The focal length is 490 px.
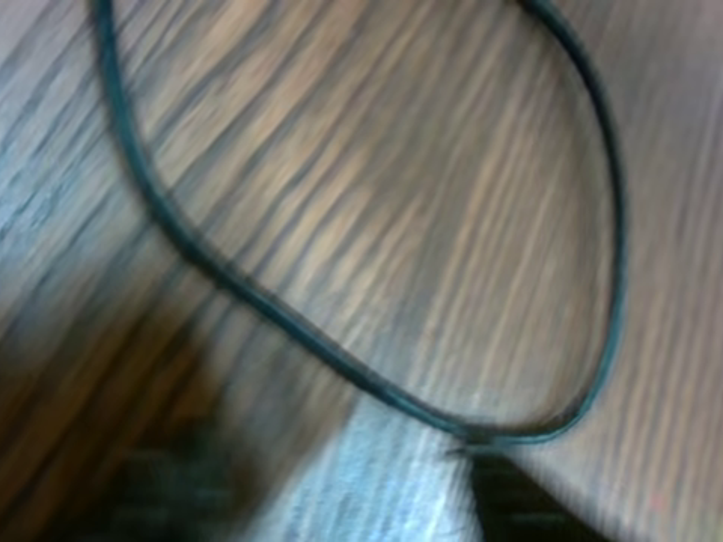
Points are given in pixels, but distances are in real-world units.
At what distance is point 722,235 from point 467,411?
0.14 metres

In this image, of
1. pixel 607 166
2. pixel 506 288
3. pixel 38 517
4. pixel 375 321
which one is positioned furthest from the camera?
pixel 607 166

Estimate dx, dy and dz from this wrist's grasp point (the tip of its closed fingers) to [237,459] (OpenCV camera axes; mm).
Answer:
(-21, 5, 5)

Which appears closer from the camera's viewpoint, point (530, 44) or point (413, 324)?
point (413, 324)

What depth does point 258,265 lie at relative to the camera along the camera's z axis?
10.4 cm

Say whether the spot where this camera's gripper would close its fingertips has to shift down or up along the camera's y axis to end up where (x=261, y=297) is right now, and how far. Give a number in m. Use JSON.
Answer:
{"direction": "up", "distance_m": 0.028}

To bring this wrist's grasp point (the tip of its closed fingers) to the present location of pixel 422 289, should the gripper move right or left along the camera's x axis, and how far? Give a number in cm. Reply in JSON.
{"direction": "right", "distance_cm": 2.0}

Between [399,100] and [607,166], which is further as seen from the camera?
[607,166]

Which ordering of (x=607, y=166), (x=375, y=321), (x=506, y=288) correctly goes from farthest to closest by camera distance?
(x=607, y=166) > (x=506, y=288) > (x=375, y=321)

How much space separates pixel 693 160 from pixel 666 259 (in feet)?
0.14

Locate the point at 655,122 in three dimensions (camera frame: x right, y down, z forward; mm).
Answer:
(106, -53, 180)

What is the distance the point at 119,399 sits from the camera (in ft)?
0.29

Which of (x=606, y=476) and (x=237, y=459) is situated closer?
(x=237, y=459)

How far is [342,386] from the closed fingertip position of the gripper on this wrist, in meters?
0.02

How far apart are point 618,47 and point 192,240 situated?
0.521ft

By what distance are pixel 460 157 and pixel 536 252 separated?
38mm

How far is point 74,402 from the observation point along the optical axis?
0.09m

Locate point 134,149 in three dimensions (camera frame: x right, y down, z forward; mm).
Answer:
(-44, -24, 93)

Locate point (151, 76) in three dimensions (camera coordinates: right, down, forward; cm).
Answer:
(-4.2, -3.9, 9.5)

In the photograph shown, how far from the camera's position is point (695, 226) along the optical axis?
18.9cm

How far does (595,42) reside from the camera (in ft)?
0.54

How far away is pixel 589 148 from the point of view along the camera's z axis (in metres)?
0.16

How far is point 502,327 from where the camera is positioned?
0.14 meters

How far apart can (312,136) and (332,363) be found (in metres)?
0.05

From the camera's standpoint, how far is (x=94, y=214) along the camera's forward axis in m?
0.09

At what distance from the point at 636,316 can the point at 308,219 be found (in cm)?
12.3

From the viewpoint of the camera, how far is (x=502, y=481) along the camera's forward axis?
0.07 m
